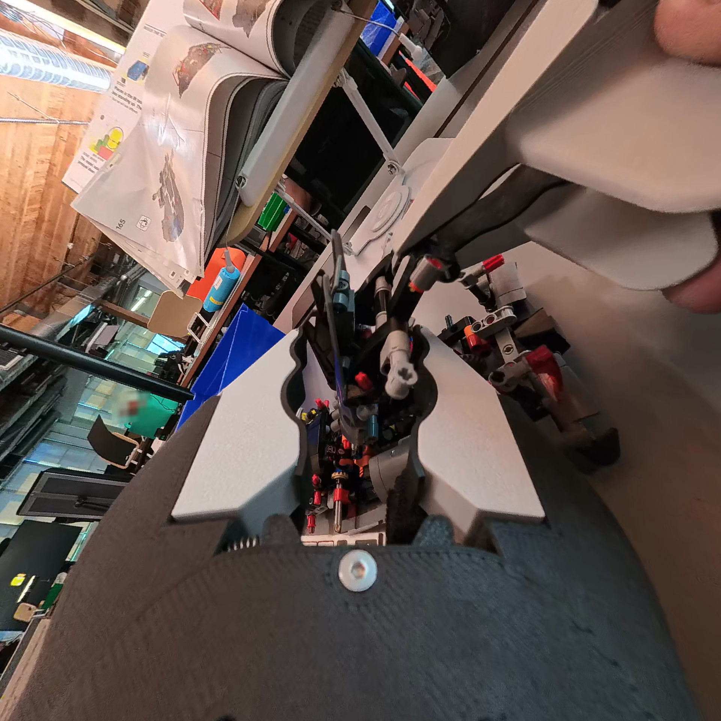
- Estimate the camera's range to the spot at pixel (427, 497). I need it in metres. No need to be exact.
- Along the camera's viewing axis, the spot at pixel (427, 497) is 0.07 metres out.
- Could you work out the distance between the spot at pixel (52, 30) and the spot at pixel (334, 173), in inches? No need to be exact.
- From the spot at pixel (52, 30) to the spot at pixel (334, 173) it is 154 inches.
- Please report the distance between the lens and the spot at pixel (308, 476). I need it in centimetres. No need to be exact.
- The camera is separated from the spot at pixel (308, 476) by 8 centimetres.
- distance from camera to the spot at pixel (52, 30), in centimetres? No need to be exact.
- From where the picture was taken, the spot at pixel (52, 30) is about 276 centimetres away.
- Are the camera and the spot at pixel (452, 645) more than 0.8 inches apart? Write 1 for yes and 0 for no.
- 1
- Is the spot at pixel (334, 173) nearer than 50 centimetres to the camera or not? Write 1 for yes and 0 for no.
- 0
